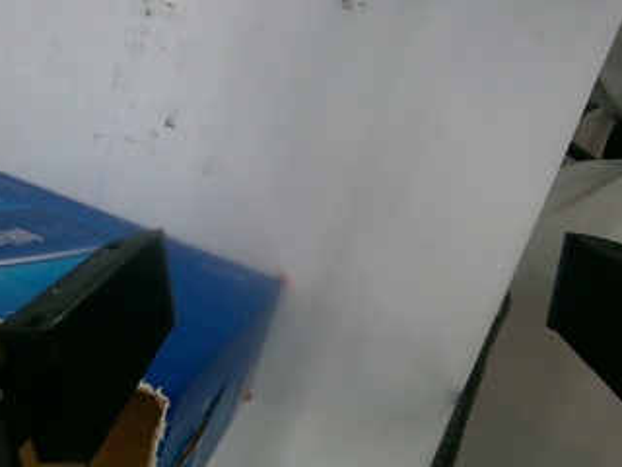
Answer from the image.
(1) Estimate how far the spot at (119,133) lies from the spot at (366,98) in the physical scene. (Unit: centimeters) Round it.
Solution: 18 centimetres.
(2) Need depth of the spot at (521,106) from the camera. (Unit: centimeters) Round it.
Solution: 26 centimetres.
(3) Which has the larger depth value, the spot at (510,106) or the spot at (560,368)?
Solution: The spot at (560,368).
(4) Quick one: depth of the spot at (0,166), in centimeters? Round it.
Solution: 32 centimetres.
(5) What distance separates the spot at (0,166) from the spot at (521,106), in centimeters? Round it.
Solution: 38 centimetres.
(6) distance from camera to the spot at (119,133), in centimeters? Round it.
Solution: 31 centimetres.
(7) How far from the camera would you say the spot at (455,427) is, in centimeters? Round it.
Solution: 29 centimetres.
